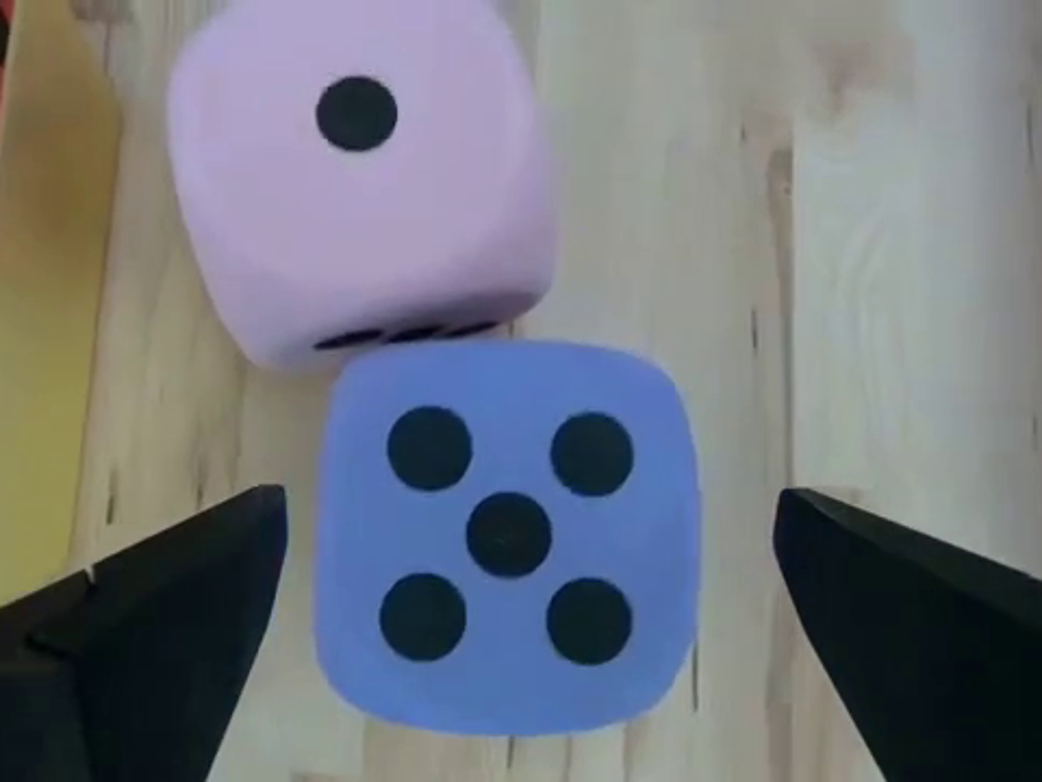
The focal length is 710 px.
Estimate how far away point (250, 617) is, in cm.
9.3
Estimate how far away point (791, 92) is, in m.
0.24
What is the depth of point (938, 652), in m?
0.07
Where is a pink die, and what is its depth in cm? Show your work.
Pixel: (361, 174)
Endpoints: (181, 205), (543, 125)
Apparent size = √((543 - 181)² + (205 - 125)²) = 371 px
Real size ≈ 7.9 cm
Depth = focal length × real size / apparent size = 710 × 7.9 / 371 = 15.1 cm
